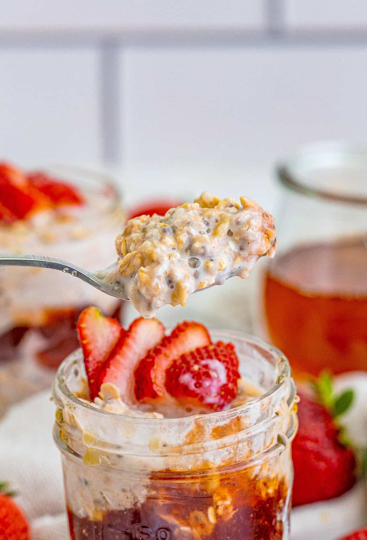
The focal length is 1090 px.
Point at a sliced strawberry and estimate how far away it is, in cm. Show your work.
Location: (96, 343)
Opposite edges: (92, 399), (98, 309)
Apparent size = √((98 - 92)² + (399 - 309)²) = 90 px
Actual size ≈ 2.7 cm
Distance = focal length · actual size / apparent size = 1090 · 2.7 / 90 = 32.7 cm
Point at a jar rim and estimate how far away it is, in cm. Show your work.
Location: (214, 415)
Opposite edges: (54, 395), (290, 376)
Apparent size = √((290 - 54)² + (395 - 376)²) = 237 px
Actual size ≈ 6.8 cm
Distance = focal length · actual size / apparent size = 1090 · 6.8 / 237 = 31.3 cm
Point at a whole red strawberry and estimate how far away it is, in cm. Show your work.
Location: (321, 447)
Opposite edges: (319, 500), (324, 373)
Apparent size = √((324 - 319)² + (500 - 373)²) = 127 px
Actual size ≈ 4.6 cm
Distance = focal length · actual size / apparent size = 1090 · 4.6 / 127 = 39.5 cm
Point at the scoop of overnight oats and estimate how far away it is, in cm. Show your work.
Location: (191, 249)
Opposite edges: (117, 278), (272, 217)
Apparent size = √((272 - 117)² + (278 - 217)²) = 167 px
Actual size ≈ 4.6 cm
Distance = focal length · actual size / apparent size = 1090 · 4.6 / 167 = 30.0 cm
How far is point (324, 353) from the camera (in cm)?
47.1
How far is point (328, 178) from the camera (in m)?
0.532
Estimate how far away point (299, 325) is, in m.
0.474
